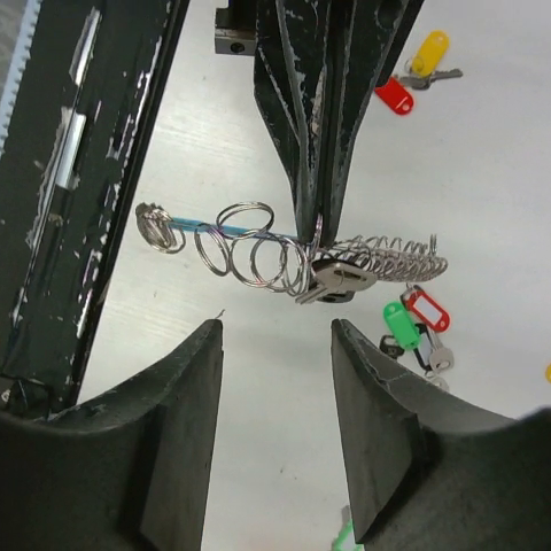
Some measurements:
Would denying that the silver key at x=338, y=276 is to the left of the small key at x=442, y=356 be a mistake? Yes
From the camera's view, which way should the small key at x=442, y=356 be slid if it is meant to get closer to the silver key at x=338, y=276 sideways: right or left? Left
